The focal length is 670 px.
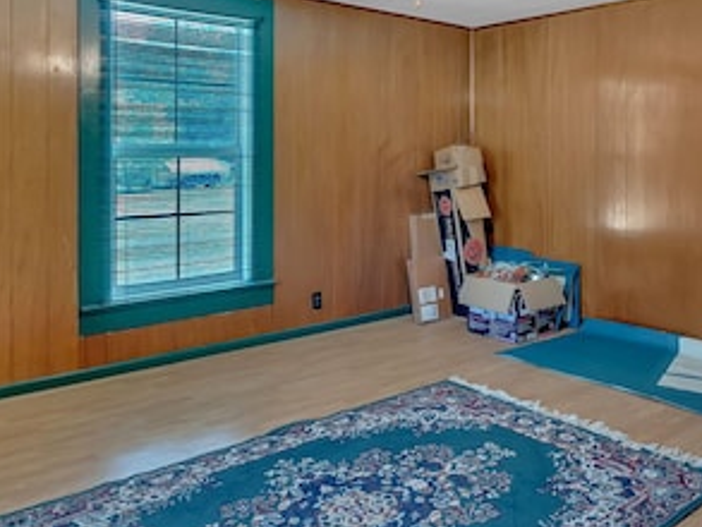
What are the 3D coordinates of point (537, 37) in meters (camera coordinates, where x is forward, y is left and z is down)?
(5.57, -1.65, -2.00)

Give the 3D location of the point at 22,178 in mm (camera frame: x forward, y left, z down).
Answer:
(4421, 1910, -547)

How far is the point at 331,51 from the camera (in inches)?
212

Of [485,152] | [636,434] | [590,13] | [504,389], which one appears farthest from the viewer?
[485,152]

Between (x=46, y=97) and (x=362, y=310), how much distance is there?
2810mm

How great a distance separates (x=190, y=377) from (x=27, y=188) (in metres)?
1.51

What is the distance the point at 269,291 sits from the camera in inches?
211

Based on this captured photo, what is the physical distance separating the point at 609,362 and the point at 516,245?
5.95 feet

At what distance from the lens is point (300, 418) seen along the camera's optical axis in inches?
153

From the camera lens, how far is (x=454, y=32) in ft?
20.0

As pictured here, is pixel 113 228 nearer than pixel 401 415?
No

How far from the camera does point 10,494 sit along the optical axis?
129 inches

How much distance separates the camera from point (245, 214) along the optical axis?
5.24 m

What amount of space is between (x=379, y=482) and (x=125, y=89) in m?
3.04

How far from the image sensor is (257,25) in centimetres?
502

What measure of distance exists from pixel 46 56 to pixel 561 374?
12.4 feet

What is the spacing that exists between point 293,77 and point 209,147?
0.84m

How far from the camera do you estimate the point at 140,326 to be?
4899 millimetres

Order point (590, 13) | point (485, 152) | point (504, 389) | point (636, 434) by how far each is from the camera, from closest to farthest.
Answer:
point (636, 434)
point (504, 389)
point (590, 13)
point (485, 152)

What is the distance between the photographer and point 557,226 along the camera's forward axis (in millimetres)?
5670

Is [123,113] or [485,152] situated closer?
[123,113]

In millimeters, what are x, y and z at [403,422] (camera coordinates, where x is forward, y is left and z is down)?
(3713, -307, 819)

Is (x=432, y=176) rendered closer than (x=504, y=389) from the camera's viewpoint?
No
